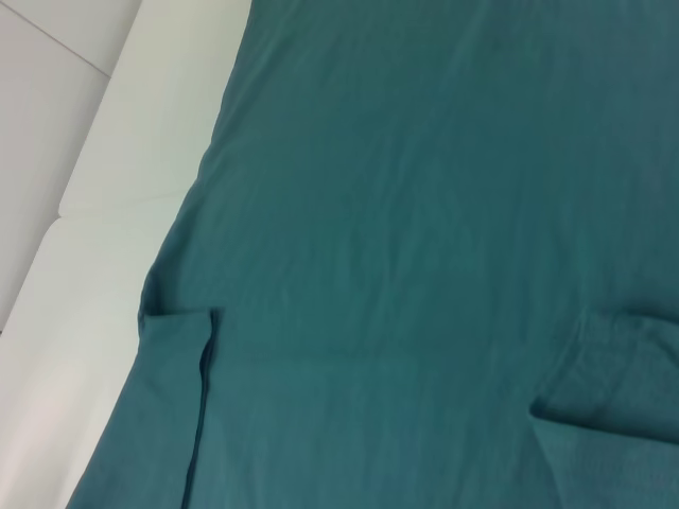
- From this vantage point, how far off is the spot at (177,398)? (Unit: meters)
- Approximately 0.504 meters
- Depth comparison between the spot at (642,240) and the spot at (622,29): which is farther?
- The spot at (622,29)
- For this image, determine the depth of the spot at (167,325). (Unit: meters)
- Approximately 0.553 meters
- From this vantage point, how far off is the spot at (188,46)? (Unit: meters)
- Approximately 0.794 meters
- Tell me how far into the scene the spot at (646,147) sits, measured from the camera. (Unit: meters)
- Approximately 0.339 meters
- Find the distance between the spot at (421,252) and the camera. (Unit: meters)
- Approximately 0.409 meters
